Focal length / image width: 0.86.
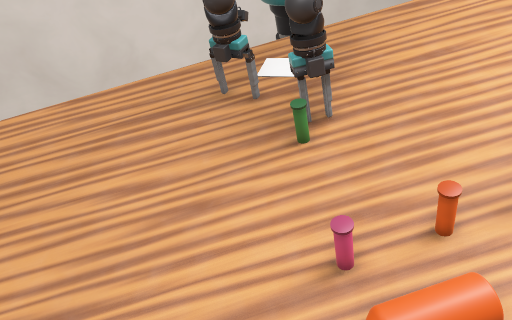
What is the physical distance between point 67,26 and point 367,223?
7.872 feet

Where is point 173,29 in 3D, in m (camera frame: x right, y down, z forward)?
(-0.506, -0.800, 2.719)

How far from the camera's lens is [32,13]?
246.6 cm

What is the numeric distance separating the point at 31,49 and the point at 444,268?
263.1 centimetres

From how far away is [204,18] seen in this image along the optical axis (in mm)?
2726

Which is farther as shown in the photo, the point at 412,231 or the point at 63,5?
the point at 63,5

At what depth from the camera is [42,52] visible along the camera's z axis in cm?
260.5

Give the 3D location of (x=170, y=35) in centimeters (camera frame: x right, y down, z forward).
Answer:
(-52.8, -76.8, 273.6)

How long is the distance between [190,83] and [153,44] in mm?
1728

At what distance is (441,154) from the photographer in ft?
2.609

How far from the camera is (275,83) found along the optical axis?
1.083 meters

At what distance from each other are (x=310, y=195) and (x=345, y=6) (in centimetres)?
244.0

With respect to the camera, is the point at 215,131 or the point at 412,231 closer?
the point at 412,231

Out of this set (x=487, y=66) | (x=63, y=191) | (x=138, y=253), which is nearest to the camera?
(x=138, y=253)

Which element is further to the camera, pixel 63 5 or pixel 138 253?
pixel 63 5

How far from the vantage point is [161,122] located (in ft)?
3.425

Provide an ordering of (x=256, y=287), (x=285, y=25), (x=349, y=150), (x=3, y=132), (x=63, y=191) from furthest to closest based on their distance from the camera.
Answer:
(x=285, y=25), (x=3, y=132), (x=63, y=191), (x=349, y=150), (x=256, y=287)

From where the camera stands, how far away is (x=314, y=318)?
603 millimetres

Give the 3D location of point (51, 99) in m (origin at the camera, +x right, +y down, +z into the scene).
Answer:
(-1.286, -0.381, 2.789)

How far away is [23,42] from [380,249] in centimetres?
254.9

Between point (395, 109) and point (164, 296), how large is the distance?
58.3cm

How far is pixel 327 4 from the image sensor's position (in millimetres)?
2874

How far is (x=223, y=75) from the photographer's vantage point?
1064mm
